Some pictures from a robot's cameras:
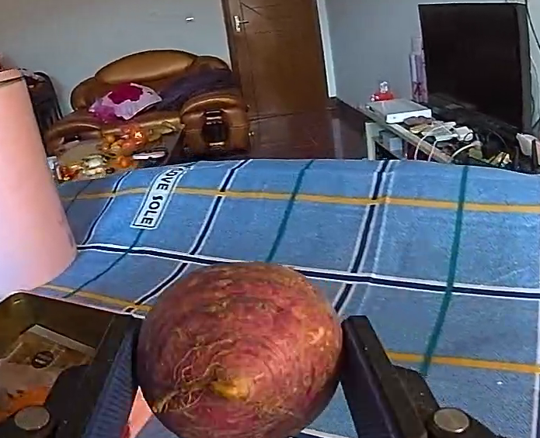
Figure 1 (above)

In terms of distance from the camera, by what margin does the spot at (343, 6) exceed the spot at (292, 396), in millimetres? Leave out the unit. 3528
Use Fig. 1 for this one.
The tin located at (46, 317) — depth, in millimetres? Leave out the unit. 341
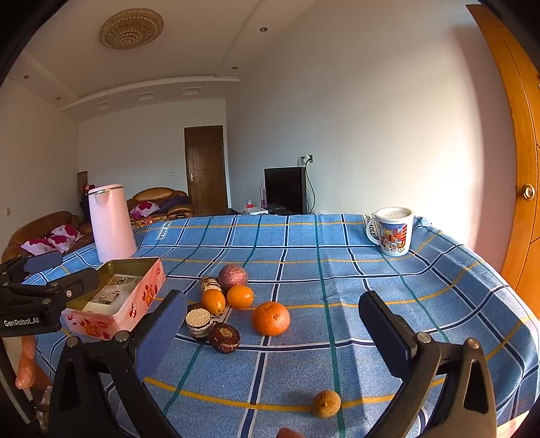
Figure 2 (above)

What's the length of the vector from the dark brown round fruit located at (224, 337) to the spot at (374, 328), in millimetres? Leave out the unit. 173
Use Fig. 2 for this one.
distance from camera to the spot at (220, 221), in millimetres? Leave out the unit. 599
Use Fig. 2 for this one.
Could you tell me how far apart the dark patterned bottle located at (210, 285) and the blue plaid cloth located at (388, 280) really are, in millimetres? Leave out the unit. 307
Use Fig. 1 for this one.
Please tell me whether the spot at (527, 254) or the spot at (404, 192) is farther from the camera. spot at (404, 192)
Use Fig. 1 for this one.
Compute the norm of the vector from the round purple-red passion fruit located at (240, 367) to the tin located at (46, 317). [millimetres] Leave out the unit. 306
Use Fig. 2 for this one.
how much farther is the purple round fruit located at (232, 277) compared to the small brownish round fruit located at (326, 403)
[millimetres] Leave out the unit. 190
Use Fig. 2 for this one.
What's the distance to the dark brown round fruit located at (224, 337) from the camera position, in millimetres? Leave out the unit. 205
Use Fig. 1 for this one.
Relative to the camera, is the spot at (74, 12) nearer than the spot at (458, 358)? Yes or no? No.
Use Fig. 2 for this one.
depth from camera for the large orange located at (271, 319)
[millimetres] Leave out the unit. 227
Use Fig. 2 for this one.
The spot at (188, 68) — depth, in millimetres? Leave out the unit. 2428
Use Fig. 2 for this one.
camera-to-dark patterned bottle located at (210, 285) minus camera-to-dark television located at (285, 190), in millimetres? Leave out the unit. -1688
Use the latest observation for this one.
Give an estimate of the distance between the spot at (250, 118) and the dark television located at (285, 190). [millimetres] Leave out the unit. 1690
